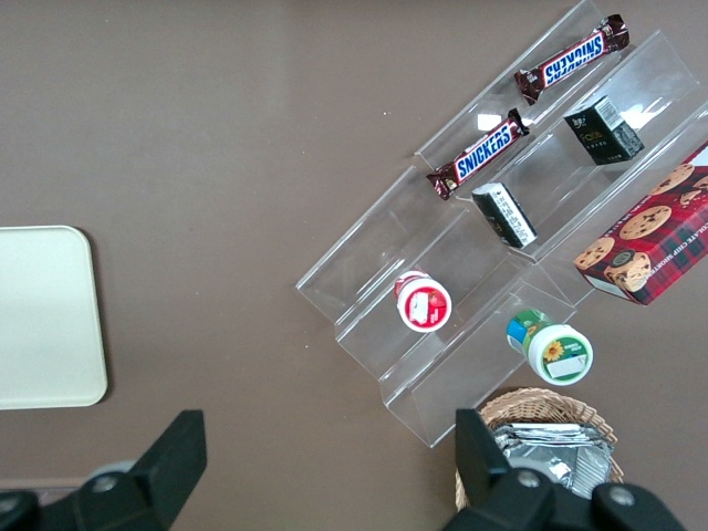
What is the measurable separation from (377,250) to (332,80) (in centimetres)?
23.2

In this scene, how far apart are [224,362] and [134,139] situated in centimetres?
32.4

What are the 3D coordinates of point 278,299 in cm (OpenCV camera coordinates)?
(-11.5, 5.2, 61.4)

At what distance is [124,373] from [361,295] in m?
0.352

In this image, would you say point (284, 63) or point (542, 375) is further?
point (284, 63)

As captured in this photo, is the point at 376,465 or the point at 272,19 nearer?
the point at 272,19

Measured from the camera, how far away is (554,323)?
15.15 inches

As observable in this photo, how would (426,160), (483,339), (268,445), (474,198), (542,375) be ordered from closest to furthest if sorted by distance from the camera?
(542,375)
(474,198)
(483,339)
(426,160)
(268,445)

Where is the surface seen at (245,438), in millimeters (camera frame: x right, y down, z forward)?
(-168, 256, 638)

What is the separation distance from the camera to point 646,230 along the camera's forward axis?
383 mm

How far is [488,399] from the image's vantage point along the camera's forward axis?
637 millimetres

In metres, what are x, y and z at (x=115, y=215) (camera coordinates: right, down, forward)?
(-0.330, -0.063, 0.593)

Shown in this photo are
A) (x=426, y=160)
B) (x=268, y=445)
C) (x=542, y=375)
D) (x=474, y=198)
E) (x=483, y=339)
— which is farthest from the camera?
(x=268, y=445)

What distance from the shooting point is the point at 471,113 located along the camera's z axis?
22.95 inches

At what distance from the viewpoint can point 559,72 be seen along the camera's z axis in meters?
0.508

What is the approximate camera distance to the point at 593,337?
632mm

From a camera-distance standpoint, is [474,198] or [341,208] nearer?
[474,198]

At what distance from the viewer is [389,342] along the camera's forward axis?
1.956ft

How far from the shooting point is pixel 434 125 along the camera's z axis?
0.587 metres

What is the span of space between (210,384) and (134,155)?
330mm

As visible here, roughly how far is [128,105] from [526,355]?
56.3 cm

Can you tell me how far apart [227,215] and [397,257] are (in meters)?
0.239

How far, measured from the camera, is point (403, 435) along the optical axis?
651 mm
